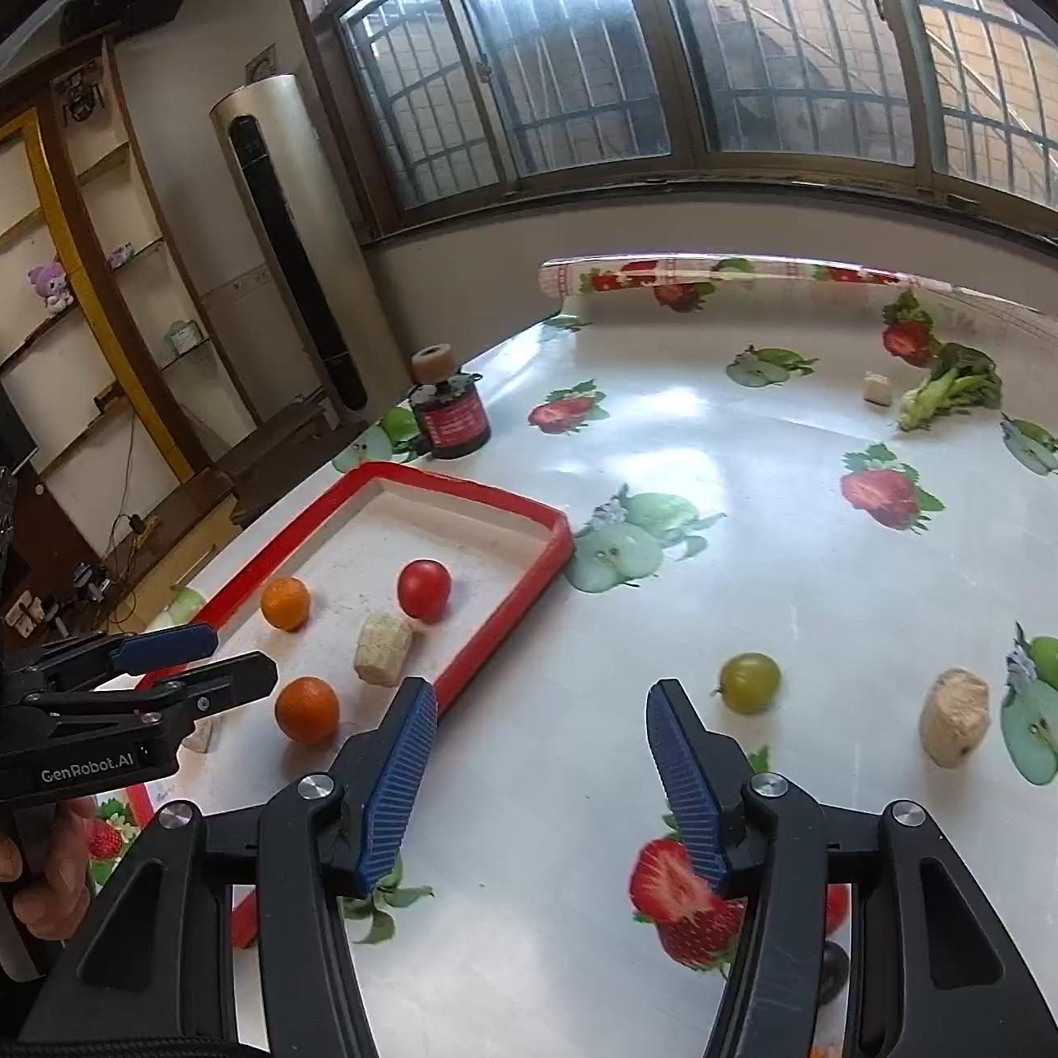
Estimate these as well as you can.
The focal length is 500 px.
Hit the small orange seen at (x=305, y=706) sideways toward the farthest side edge of the frame. Which way is that, right or left?
(a) left
(b) right
=> b
For a person standing where the camera is and facing the same way, which hand, left or right, is nearer to the small orange seen at (x=305, y=706)?
(a) right
(b) left
=> b
